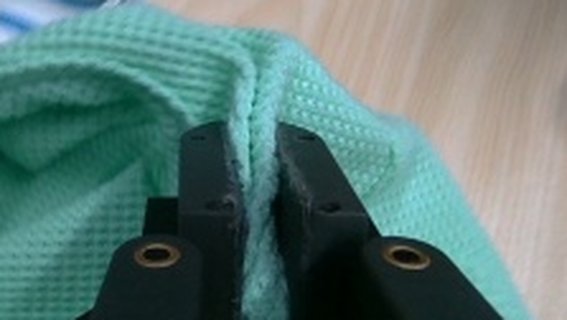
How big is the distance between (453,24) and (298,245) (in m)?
0.156

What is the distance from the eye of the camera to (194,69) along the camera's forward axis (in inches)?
4.03

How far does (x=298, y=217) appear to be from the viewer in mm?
82

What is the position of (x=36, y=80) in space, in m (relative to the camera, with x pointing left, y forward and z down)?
(0.047, 0.099, -0.015)

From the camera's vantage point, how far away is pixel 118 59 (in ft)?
0.331

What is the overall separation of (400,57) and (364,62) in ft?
0.046

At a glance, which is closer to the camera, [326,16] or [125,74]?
[125,74]

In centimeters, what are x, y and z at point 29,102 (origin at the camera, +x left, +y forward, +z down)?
(5.1, 10.4, -1.1)

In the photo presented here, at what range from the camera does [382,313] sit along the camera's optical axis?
0.215ft

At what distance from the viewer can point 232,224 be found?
0.076 metres

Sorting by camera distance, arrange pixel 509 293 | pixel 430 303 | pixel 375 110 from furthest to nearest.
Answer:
pixel 375 110 > pixel 509 293 > pixel 430 303

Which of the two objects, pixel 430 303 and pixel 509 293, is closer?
pixel 430 303

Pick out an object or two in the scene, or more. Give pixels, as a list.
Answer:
- green cloth (80,240)

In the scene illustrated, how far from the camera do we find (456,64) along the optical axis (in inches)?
7.91

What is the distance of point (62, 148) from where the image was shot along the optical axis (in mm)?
115

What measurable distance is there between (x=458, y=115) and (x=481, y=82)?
1.9cm

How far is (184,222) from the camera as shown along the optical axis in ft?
0.247

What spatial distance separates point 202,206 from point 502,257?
0.374 ft
